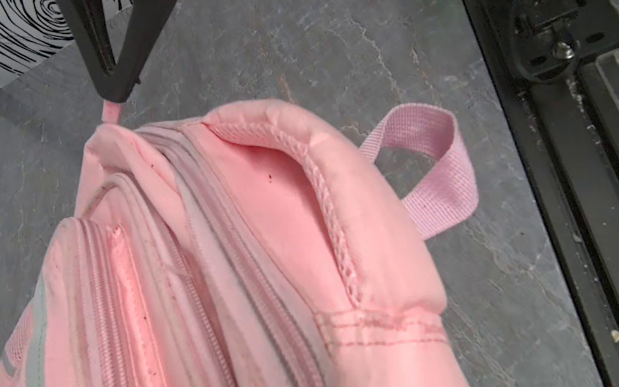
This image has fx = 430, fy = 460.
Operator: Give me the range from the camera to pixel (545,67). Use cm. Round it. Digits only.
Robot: 31
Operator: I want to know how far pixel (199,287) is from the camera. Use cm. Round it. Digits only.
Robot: 14
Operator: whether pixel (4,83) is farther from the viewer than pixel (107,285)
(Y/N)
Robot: Y.
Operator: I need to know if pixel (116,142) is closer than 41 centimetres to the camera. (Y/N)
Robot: Y.
